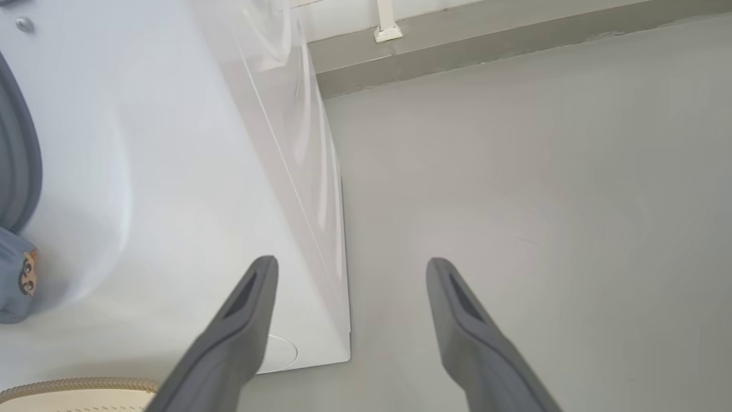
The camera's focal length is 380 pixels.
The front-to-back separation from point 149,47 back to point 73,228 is 10 centimeters.
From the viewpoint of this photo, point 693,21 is 87 centimeters away.
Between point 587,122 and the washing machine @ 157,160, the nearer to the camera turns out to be the washing machine @ 157,160.
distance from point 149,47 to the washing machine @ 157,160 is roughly 7 centimeters
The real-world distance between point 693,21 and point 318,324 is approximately 109 centimeters.
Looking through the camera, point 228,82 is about 20 centimeters away.
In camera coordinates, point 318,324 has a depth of 36 centimeters.
